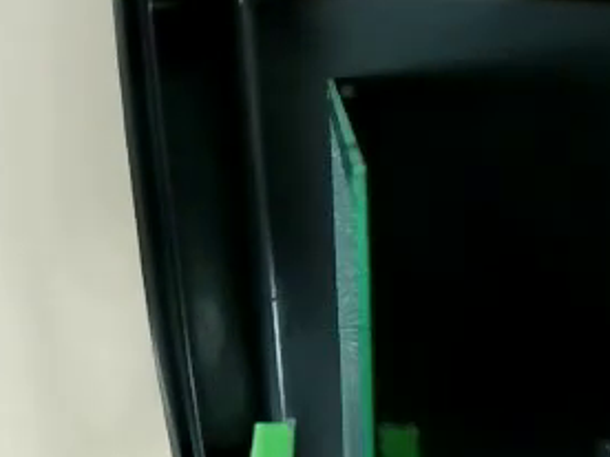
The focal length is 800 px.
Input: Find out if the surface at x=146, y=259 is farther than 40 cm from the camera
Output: Nope.
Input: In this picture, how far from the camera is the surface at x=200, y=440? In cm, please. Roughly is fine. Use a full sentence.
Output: The surface at x=200, y=440 sits 21 cm from the camera.
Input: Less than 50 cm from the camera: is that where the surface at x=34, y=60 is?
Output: Yep.
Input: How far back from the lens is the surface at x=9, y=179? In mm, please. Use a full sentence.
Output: From the lens, the surface at x=9, y=179 is about 335 mm away.
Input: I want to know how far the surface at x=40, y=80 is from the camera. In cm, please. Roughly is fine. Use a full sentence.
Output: The surface at x=40, y=80 has a depth from the camera of 28 cm.
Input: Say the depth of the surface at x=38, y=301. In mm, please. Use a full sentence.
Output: The range from the camera to the surface at x=38, y=301 is 345 mm.
